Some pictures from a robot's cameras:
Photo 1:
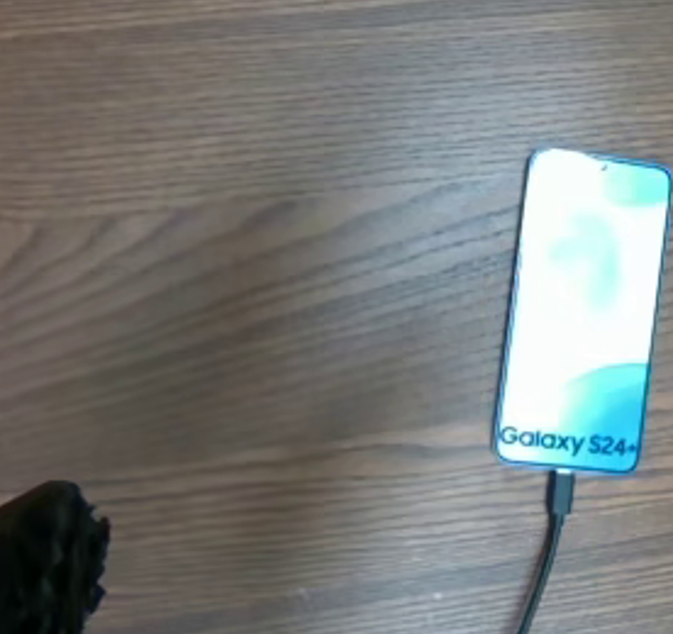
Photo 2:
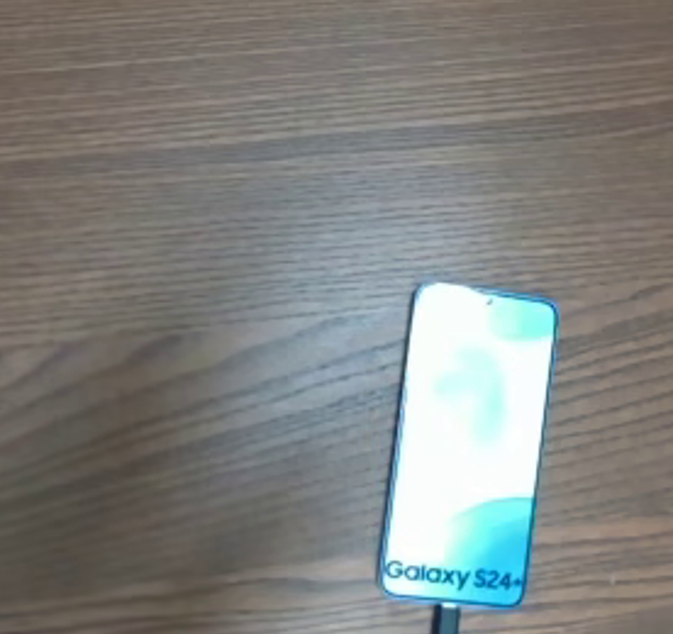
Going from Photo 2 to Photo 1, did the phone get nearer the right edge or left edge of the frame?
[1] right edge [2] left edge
[1] right edge
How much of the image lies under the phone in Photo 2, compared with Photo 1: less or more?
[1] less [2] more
[1] less
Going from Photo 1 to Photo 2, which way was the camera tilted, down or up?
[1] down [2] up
[2] up
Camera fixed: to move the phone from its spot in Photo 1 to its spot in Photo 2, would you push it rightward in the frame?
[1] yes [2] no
[2] no
